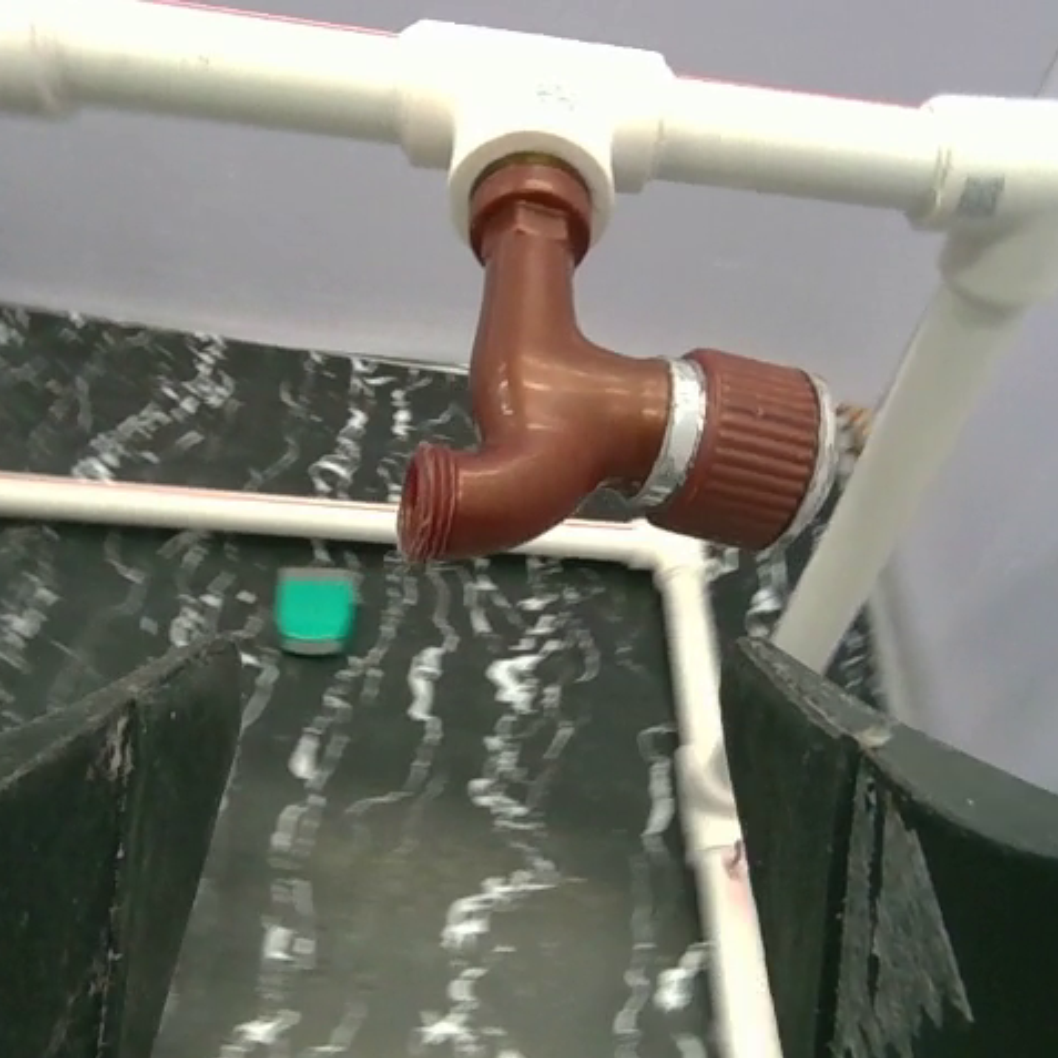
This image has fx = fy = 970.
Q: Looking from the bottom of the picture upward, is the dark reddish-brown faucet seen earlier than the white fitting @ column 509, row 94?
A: yes
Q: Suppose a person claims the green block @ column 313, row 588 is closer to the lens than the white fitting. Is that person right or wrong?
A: wrong
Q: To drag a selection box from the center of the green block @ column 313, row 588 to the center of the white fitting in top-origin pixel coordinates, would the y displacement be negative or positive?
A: negative
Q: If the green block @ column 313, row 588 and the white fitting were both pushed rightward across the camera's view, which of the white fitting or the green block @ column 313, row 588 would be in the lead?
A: the white fitting
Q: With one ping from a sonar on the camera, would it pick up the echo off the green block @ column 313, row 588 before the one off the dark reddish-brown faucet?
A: no
